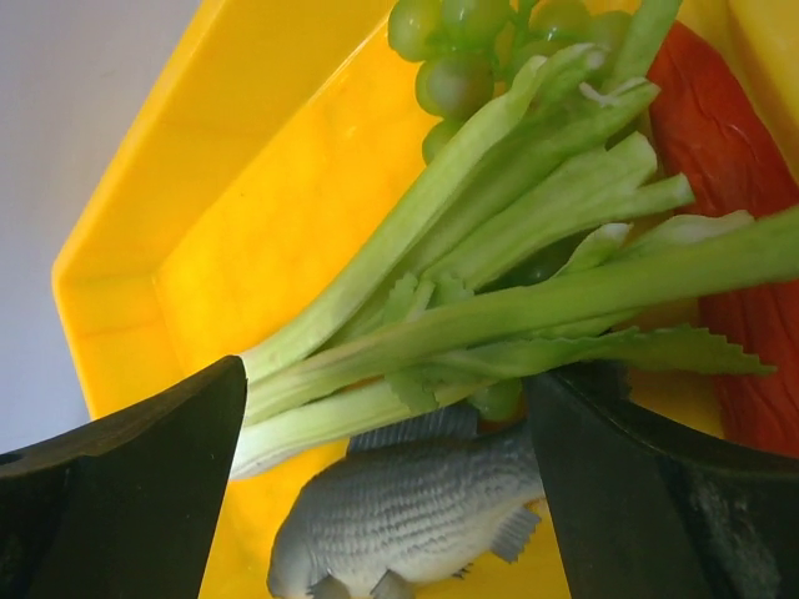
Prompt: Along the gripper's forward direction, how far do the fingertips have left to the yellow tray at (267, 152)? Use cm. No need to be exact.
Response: 14 centimeters

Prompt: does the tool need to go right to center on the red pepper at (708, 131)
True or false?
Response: true

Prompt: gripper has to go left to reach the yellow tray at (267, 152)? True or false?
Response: true

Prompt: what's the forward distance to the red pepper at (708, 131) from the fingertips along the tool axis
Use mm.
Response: 25 millimeters

